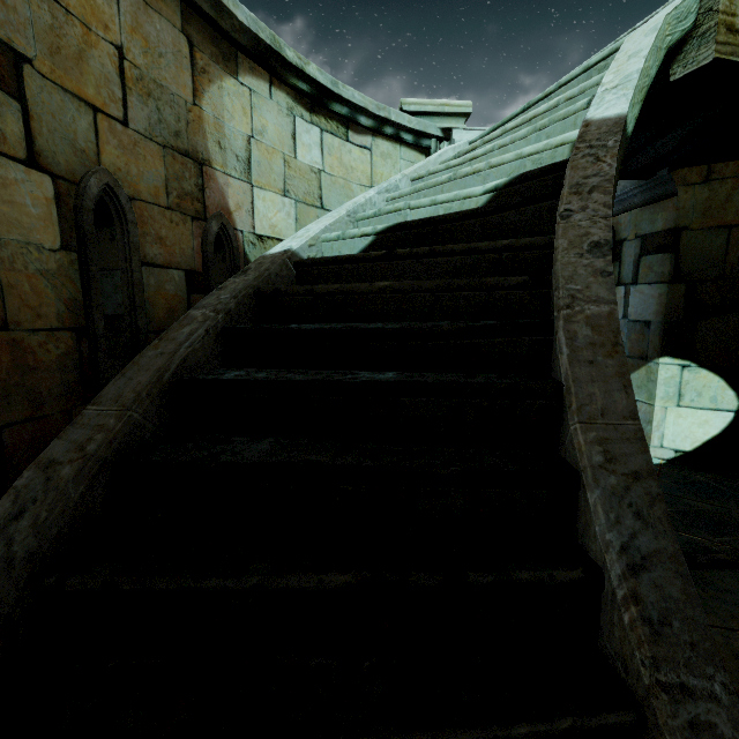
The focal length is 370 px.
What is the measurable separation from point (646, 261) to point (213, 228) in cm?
616

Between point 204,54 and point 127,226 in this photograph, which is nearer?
point 127,226

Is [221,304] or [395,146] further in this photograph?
[395,146]

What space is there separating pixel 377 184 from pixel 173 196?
8.53 ft

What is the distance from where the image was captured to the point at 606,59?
9.92ft

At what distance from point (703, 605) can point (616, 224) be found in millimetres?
5734

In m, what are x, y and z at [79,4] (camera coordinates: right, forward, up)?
(-1.53, 1.94, 1.92)

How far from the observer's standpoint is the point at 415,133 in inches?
182

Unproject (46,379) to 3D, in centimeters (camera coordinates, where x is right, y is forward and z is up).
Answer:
(-157, 179, -5)

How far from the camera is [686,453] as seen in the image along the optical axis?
17.9 ft

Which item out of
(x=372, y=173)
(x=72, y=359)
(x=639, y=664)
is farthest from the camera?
(x=372, y=173)

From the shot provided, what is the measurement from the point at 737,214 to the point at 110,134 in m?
6.99

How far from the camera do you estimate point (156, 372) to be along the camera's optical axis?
1975 mm

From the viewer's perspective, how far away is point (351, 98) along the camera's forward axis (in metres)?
3.96

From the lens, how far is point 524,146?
3.13 metres

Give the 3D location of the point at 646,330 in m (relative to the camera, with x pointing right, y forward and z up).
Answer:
(4.26, 5.69, 0.60)

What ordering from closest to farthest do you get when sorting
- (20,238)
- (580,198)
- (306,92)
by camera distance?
(20,238)
(580,198)
(306,92)

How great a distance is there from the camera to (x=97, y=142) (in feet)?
6.77

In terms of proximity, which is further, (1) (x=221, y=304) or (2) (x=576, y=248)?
(1) (x=221, y=304)

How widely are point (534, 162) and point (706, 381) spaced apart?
183 inches

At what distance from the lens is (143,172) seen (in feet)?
7.72

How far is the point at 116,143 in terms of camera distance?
7.11 feet

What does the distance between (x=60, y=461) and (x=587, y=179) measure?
305 centimetres
